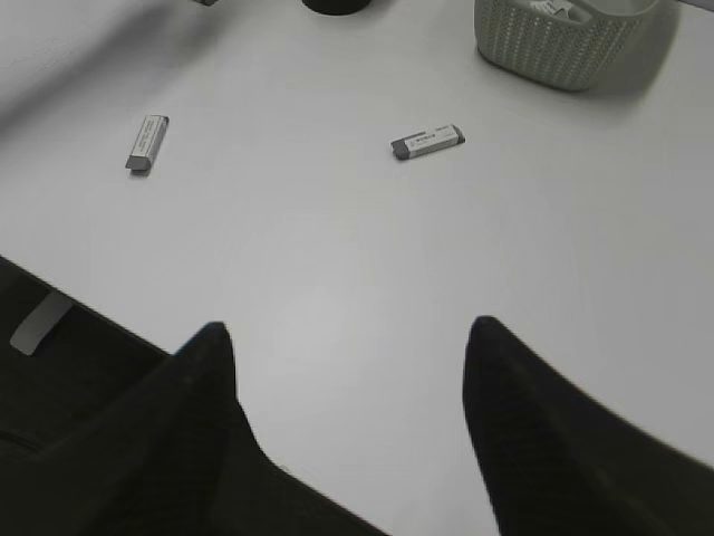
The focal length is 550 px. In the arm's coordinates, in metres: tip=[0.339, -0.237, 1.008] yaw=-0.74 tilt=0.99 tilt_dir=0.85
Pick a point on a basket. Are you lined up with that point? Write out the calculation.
Basket: pixel (561, 44)
Going straight down, the gripper lands at: (360, 504)
Gap right in the image ≈ 0.173 m
Gap up in the image ≈ 0.334 m
Image right, in the arm's axes = (cos(yaw), sin(yaw)) = (cos(-0.74), sin(-0.74)) = (0.738, -0.674)
Image up, in the arm's axes = (-sin(yaw), cos(yaw)) = (0.674, 0.738)
Move = gap right * image right + gap up * image up = 0.173 * (0.738, -0.674) + 0.334 * (0.674, 0.738) = (0.353, 0.130) m
New position = tip + move = (0.339, -0.237) + (0.353, 0.130) = (0.692, -0.107) m
Distance to move = sqrt(0.353^2 + 0.130^2) = 0.376 m
Lined up (within 0.02 m)? 0.376 >= 0.02, so no
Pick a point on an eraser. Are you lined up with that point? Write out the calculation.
Eraser: pixel (425, 142)
Going straight down, the gripper lands at: (360, 504)
Gap right in the image ≈ 0.060 m
Gap up in the image ≈ 0.266 m
Image right, in the arm's axes = (cos(yaw), sin(yaw)) = (cos(-0.74), sin(-0.74)) = (0.738, -0.674)
Image up, in the arm's axes = (-sin(yaw), cos(yaw)) = (0.674, 0.738)
Move = gap right * image right + gap up * image up = 0.060 * (0.738, -0.674) + 0.266 * (0.674, 0.738) = (0.224, 0.156) m
New position = tip + move = (0.339, -0.237) + (0.224, 0.156) = (0.563, -0.081) m
Distance to move = sqrt(0.224^2 + 0.156^2) = 0.273 m
Lined up (within 0.02 m)? 0.273 >= 0.02, so no
